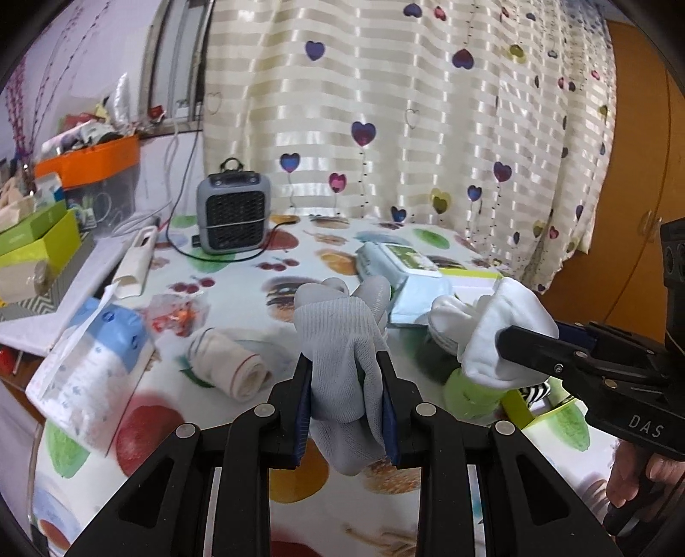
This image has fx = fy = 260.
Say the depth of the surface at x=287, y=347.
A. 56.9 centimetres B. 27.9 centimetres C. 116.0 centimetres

B.

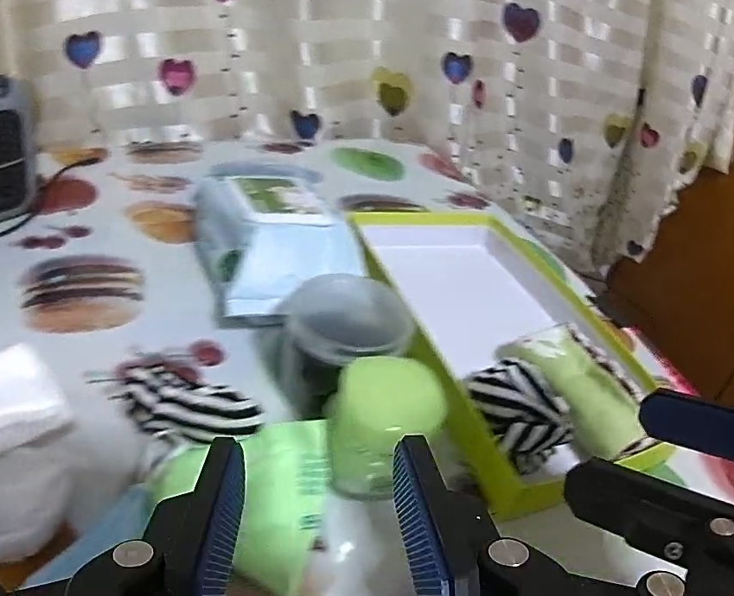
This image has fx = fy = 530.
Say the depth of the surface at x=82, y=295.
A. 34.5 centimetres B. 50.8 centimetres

A.

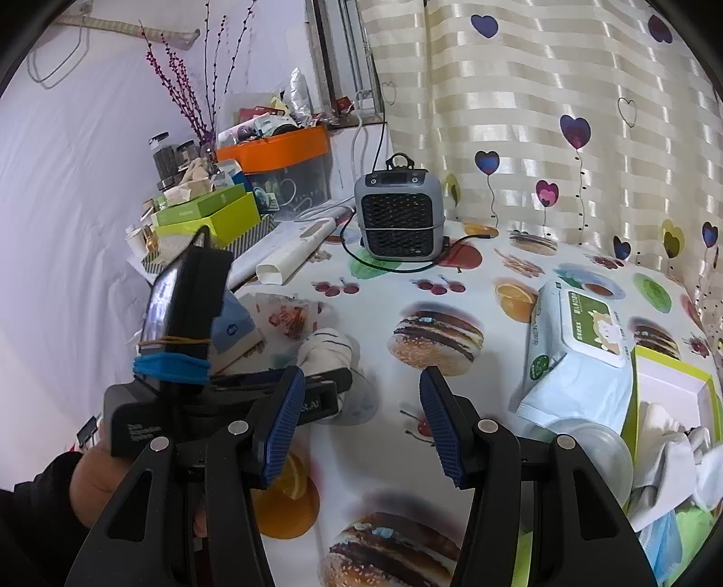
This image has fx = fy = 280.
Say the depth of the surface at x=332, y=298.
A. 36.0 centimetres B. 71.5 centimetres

A.

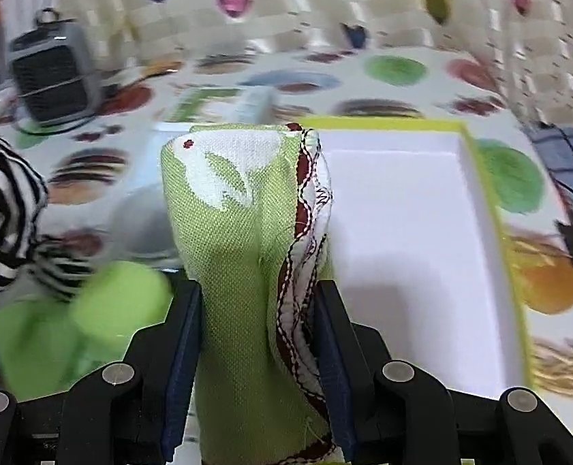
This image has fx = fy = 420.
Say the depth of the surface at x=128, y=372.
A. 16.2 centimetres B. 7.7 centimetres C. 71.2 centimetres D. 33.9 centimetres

B.

